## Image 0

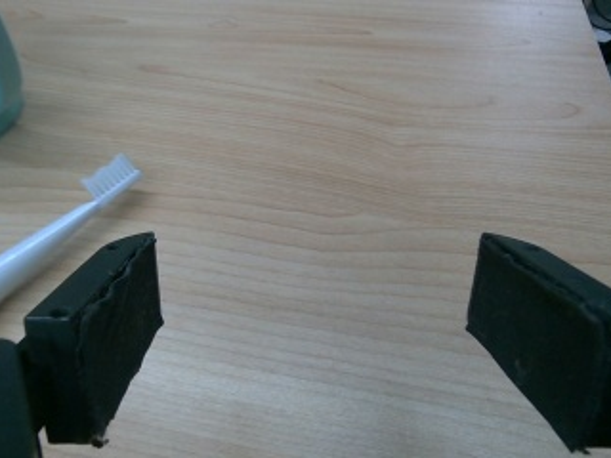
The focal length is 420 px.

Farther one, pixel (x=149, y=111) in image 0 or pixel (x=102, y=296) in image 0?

Pixel (x=149, y=111) in image 0

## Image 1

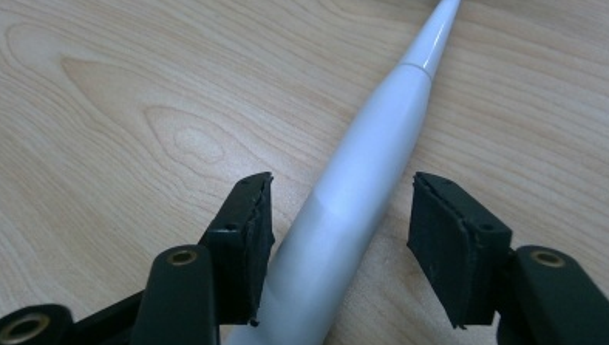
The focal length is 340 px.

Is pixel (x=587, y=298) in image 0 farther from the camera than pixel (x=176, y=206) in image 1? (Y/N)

N

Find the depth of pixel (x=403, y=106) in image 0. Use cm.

23.4 centimeters

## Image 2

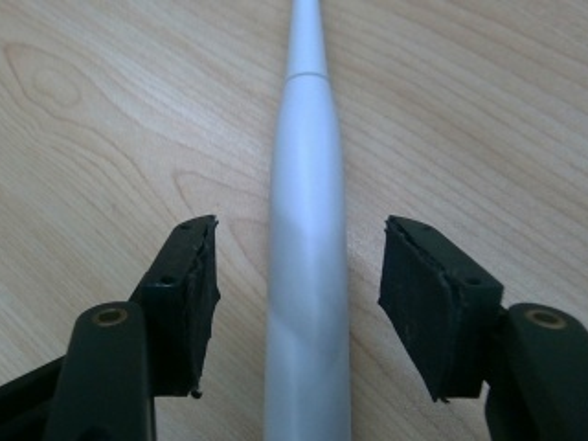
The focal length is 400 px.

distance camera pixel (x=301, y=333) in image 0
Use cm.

15.6 centimeters

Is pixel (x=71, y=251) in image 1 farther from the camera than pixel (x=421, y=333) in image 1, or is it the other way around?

Pixel (x=71, y=251) in image 1

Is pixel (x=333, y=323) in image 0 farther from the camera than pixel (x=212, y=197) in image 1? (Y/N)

Y

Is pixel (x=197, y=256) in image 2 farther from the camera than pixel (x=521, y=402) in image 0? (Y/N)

N

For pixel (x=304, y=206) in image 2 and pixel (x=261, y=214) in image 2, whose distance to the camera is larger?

Pixel (x=261, y=214) in image 2

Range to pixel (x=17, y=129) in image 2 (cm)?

15.2 centimeters

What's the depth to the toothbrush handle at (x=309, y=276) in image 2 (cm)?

11.7 centimeters

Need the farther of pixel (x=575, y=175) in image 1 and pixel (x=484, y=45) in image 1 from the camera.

Pixel (x=484, y=45) in image 1

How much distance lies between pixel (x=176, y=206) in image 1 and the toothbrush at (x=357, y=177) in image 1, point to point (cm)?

7.0 centimeters

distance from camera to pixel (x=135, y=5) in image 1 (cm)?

17.6 centimeters

